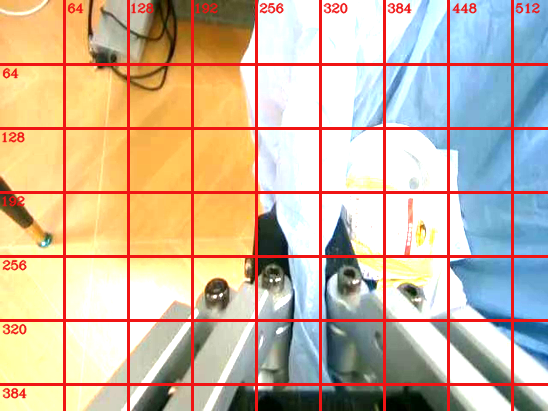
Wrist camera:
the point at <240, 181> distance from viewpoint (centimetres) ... 89.9
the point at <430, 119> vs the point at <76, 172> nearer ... point at <430, 119>
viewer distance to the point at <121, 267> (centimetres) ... 77.1
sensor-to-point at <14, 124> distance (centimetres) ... 80.9
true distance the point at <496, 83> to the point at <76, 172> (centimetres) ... 95.4
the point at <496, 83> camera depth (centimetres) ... 18.7
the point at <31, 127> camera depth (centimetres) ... 81.6
